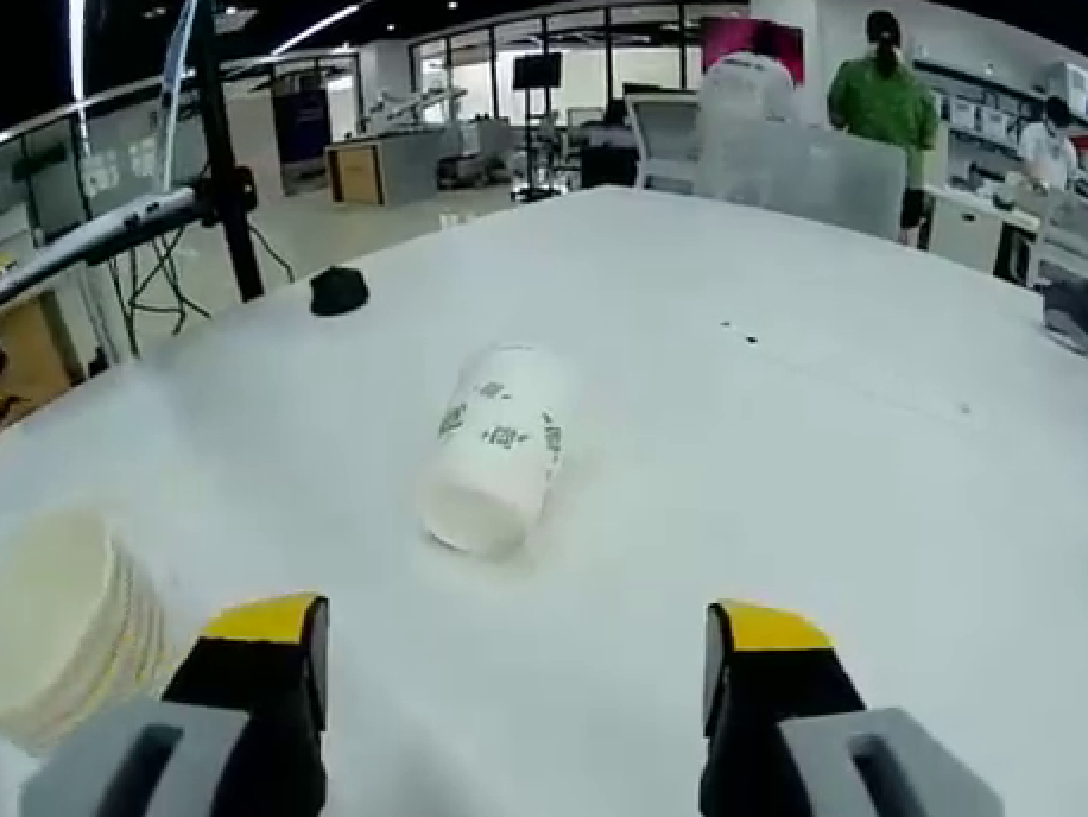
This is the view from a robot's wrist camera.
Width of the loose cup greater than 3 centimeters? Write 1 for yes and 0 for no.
1

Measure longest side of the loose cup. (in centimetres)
10.4 centimeters

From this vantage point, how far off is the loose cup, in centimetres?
20.7 centimeters

